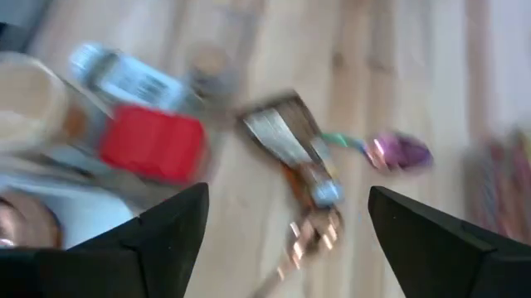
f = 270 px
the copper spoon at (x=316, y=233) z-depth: 269 millimeters
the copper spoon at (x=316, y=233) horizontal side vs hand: right
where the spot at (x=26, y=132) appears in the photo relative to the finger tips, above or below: above
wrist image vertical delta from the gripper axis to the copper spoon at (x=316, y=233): down: 115 millimeters
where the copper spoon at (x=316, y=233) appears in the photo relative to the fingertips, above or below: below
